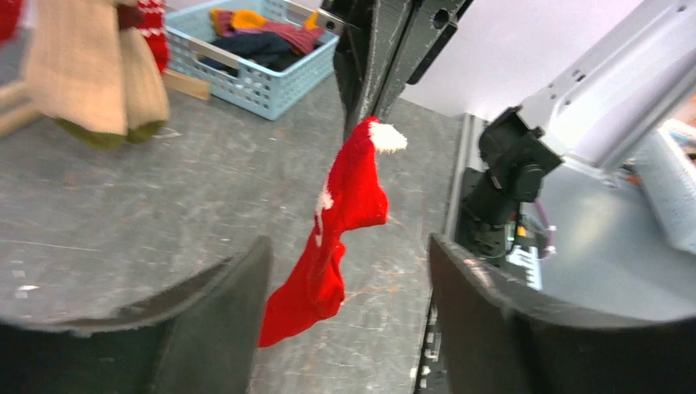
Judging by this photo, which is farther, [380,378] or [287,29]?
[287,29]

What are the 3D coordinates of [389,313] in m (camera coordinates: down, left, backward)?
(0.117, -0.036, -0.359)

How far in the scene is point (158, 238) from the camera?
35.2 cm

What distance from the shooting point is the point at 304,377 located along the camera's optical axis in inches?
11.62

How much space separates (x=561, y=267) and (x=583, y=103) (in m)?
0.225

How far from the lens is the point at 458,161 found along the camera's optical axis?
0.591 metres

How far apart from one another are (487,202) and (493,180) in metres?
0.038

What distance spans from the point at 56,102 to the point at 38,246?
0.129 metres

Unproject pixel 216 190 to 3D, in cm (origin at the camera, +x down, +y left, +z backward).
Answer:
(-0.8, 16.0, -41.4)

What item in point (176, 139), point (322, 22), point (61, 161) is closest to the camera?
point (322, 22)

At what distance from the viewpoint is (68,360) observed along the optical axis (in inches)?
1.67

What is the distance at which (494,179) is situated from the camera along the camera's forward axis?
433mm

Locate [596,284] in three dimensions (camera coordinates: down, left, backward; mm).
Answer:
(114, -322, -466)

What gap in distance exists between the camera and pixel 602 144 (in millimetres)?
683

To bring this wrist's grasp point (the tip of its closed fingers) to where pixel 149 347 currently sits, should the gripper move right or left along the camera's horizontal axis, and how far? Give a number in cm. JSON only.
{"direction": "left", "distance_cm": 2.9}

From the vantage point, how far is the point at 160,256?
0.338 metres

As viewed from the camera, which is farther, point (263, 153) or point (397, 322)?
point (263, 153)

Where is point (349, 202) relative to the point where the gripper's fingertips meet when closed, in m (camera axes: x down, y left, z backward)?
(-0.017, 0.000, -0.007)

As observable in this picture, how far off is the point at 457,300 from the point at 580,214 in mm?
588

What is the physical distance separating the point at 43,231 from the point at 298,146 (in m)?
0.299

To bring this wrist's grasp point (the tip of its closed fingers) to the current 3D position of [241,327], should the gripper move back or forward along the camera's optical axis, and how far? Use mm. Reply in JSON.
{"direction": "back", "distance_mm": 54}

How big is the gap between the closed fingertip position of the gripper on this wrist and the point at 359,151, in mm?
41

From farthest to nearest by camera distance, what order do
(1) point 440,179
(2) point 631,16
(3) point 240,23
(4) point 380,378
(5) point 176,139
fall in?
(3) point 240,23 > (1) point 440,179 > (5) point 176,139 > (2) point 631,16 > (4) point 380,378

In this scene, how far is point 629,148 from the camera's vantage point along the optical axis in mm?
659

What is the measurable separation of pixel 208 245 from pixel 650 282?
0.586 m

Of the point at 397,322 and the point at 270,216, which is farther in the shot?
the point at 270,216

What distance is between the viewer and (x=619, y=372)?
0.042 metres
